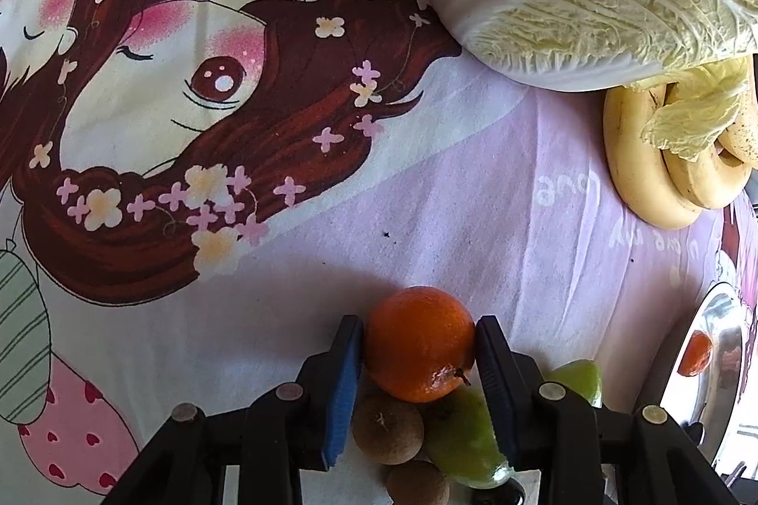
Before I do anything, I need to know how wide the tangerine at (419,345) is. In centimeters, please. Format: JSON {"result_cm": 3.4}
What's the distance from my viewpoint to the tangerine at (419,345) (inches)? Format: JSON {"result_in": 4.0}
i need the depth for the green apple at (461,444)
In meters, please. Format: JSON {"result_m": 0.106}
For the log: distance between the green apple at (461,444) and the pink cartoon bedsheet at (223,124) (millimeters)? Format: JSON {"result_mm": 138}
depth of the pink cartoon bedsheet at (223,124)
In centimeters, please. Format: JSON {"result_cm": 10.6}
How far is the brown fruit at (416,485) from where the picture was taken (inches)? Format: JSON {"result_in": 4.2}
